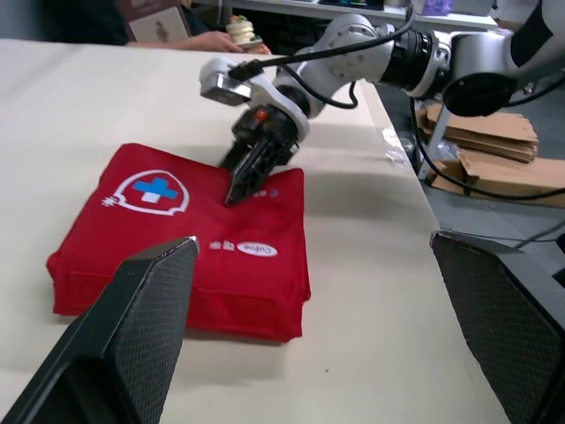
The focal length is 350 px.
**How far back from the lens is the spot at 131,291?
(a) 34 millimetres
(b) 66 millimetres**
b

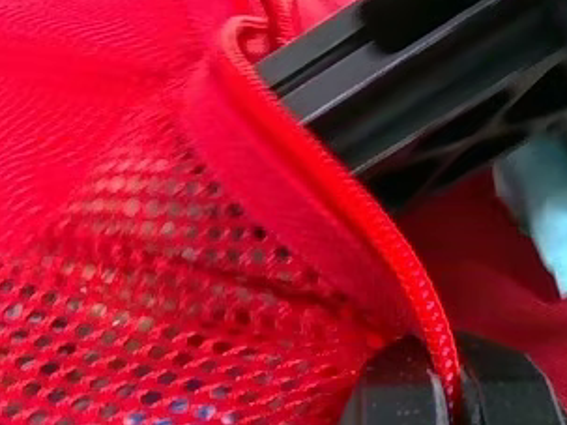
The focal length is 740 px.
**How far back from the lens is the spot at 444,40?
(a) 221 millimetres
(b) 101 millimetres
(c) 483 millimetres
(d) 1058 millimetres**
b

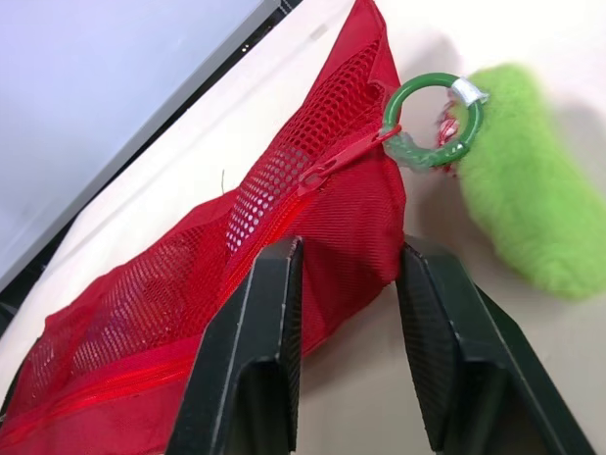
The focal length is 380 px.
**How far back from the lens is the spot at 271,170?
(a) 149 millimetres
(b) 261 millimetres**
a

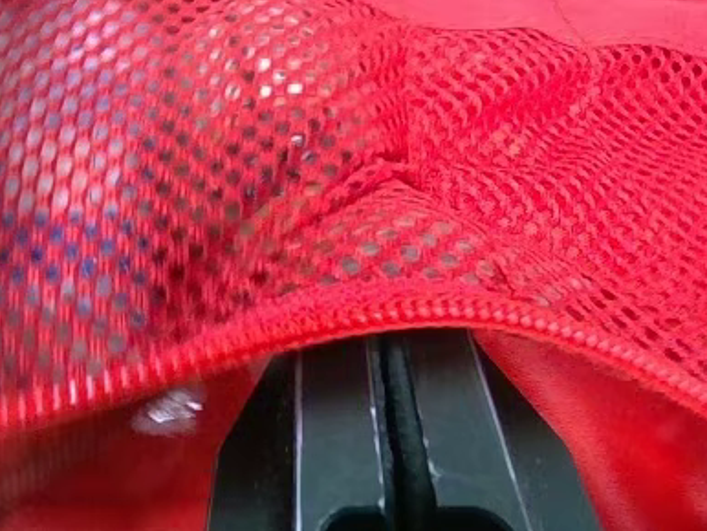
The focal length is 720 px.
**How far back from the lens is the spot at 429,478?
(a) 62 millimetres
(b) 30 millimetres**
a

